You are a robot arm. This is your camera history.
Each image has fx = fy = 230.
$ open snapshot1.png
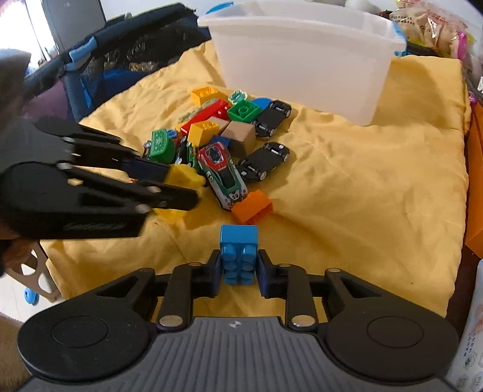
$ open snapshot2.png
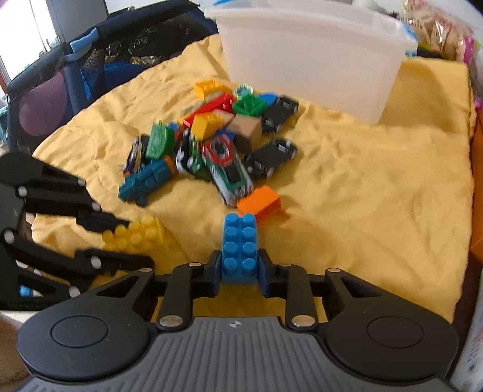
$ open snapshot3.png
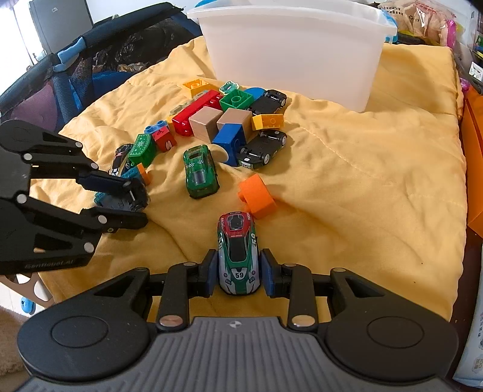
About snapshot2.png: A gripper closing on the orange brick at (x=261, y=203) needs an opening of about 1.3 inches.
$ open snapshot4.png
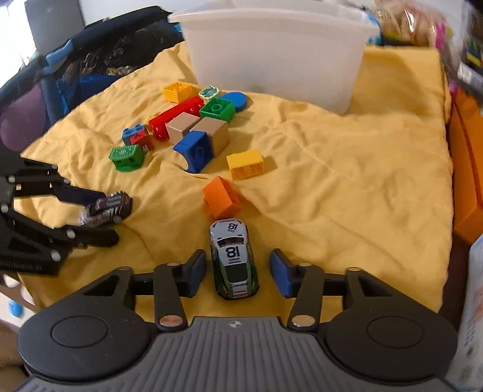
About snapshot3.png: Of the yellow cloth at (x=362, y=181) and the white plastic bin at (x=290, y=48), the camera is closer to the yellow cloth.
